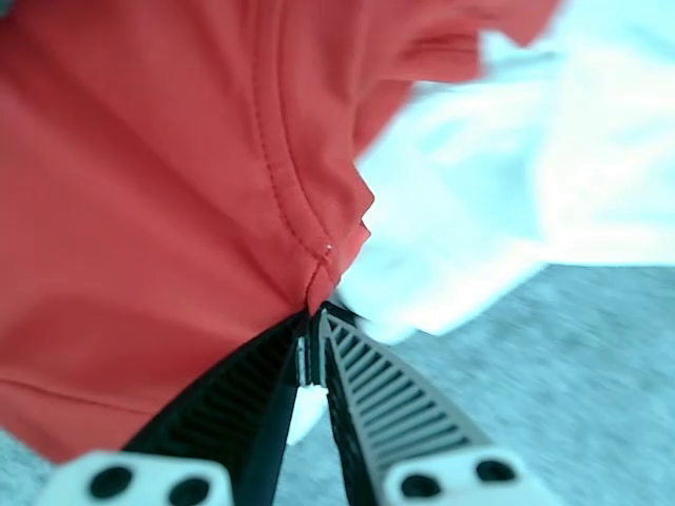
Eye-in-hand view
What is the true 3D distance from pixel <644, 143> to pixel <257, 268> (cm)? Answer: 13.5 cm
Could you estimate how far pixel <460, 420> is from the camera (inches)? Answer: 3.4 in
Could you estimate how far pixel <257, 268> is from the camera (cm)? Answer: 15.1 cm
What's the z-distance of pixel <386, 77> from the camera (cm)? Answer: 14.2 cm
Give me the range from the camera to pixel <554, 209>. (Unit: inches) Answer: 6.2 in
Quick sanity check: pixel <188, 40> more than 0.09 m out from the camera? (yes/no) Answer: yes
